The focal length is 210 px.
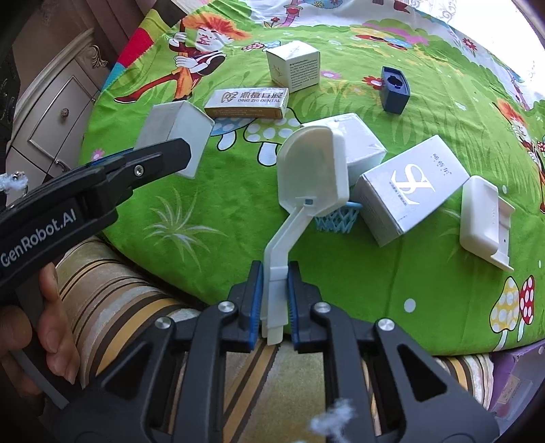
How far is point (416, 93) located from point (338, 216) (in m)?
0.201

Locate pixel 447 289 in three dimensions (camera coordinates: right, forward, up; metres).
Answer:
(0.127, 0.108, -0.057)

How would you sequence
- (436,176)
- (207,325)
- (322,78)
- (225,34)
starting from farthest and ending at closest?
(225,34)
(322,78)
(436,176)
(207,325)

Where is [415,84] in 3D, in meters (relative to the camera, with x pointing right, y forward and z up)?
(0.177, 0.186, 0.162)

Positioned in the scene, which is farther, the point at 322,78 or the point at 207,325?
the point at 322,78

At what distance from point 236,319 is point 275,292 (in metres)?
0.033

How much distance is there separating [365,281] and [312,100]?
0.168 m

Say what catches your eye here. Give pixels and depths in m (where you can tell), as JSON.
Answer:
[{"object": "gold dental box", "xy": [249, 102], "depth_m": 0.172}, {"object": "striped cushion", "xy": [119, 293], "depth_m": 0.111}, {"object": "dark blue holder", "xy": [394, 90], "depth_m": 0.152}, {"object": "toy basketball hoop", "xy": [309, 167]}, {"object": "logo box", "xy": [408, 191], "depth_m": 0.103}, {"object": "white cube box", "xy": [294, 66], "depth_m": 0.164}]

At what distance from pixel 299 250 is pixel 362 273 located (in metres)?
0.045

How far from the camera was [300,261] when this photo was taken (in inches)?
5.22

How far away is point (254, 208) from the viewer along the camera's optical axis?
5.90 inches

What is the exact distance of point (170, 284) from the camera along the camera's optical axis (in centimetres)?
14.7

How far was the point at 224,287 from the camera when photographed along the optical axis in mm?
133

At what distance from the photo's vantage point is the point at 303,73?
174 millimetres

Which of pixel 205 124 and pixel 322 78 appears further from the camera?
pixel 322 78

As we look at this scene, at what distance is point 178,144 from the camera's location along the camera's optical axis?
0.104 m

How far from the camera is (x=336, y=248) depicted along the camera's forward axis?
0.433 feet

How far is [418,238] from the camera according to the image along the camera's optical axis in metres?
0.125
